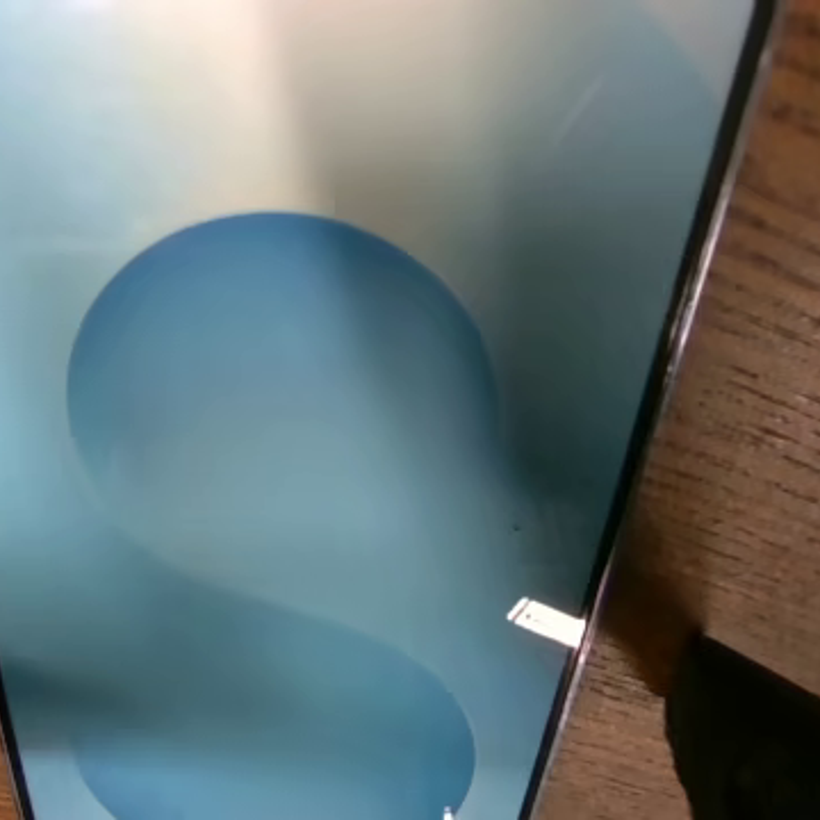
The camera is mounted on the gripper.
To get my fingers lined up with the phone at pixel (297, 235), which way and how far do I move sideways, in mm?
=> 3 mm left, approximately.
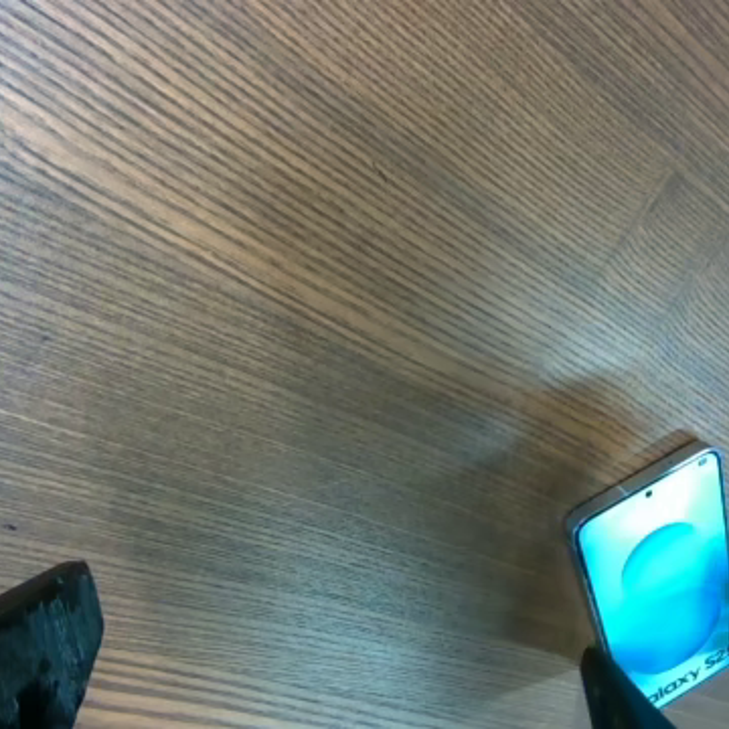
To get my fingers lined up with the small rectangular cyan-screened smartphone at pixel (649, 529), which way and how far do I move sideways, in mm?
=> 90 mm right, approximately.
